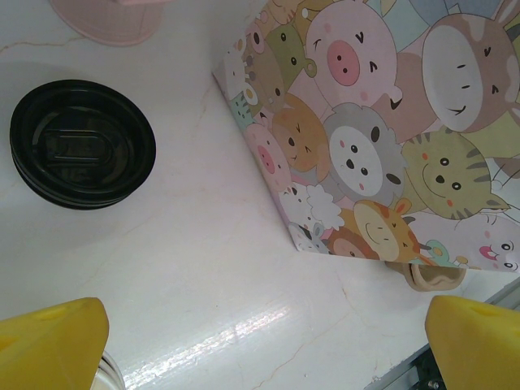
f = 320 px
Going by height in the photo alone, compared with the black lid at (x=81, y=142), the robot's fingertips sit lower.
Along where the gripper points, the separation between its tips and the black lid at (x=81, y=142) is 156mm.
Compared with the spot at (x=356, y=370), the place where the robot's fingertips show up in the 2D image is higher.
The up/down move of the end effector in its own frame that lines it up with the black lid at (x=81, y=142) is 6mm up.
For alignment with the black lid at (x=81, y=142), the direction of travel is left.
